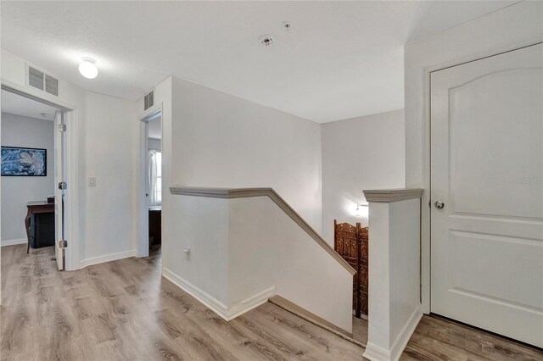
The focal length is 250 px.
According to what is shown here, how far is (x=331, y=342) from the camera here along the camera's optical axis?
5.23 feet

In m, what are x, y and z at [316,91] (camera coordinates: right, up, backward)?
(0.61, 1.21, -3.33)

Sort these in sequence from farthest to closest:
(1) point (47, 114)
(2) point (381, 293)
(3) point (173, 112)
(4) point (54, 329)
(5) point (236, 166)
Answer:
(1) point (47, 114) > (5) point (236, 166) > (3) point (173, 112) > (4) point (54, 329) > (2) point (381, 293)

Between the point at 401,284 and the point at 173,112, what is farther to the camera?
the point at 173,112

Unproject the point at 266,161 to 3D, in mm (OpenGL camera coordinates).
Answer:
(-77, 317, -4082)

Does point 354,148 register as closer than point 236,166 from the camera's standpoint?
No

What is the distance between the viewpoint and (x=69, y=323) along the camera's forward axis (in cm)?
186

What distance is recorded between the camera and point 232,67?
8.57ft

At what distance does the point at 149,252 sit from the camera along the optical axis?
150 inches

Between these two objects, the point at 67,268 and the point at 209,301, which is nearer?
the point at 209,301

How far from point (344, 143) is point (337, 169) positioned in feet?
1.80

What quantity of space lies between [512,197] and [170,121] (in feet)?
10.1

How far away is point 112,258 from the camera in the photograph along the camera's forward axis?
132 inches

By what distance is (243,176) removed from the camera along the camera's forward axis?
12.1ft

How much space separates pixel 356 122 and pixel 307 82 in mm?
2093

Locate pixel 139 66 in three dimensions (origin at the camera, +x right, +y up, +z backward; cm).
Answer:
(-137, 119, -256)

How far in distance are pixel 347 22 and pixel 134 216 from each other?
140 inches

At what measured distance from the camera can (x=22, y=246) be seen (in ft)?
13.5

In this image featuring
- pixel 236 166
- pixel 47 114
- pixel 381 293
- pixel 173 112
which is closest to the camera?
pixel 381 293

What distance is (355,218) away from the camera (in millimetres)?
4789

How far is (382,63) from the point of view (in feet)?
8.32

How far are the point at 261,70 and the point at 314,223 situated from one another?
10.9ft

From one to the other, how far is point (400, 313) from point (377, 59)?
225 centimetres
